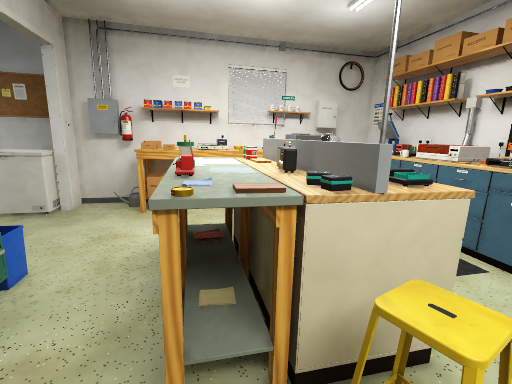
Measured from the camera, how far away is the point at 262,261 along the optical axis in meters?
1.71

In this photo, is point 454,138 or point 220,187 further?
point 454,138

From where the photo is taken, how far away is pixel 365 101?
16.602 ft

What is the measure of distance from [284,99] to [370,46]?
172.3 centimetres

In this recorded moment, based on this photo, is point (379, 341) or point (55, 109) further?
point (55, 109)

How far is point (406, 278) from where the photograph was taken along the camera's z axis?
123.3 cm

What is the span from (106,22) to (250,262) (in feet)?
13.37

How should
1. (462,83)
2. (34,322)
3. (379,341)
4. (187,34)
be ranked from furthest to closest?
(187,34)
(462,83)
(34,322)
(379,341)

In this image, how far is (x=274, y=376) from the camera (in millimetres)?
1203

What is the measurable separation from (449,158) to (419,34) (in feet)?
7.38

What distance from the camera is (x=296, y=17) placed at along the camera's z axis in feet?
11.78

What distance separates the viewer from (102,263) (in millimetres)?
2347

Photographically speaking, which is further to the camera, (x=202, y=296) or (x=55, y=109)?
(x=55, y=109)

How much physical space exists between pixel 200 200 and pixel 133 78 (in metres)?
3.98

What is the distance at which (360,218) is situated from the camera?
3.640 ft

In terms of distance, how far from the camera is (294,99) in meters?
4.74

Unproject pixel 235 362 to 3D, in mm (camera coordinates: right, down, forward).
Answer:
(-103, 858, 1357)

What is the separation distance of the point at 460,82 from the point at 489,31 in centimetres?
56.5

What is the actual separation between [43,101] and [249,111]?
119.73 inches

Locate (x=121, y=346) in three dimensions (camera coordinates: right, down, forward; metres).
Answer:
(-0.718, 0.825, 1.440)

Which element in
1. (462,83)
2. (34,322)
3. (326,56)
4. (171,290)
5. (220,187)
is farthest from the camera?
(326,56)

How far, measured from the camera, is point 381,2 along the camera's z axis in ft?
10.31

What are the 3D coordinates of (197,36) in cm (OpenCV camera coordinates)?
(-90.8, -241.5, 418.9)
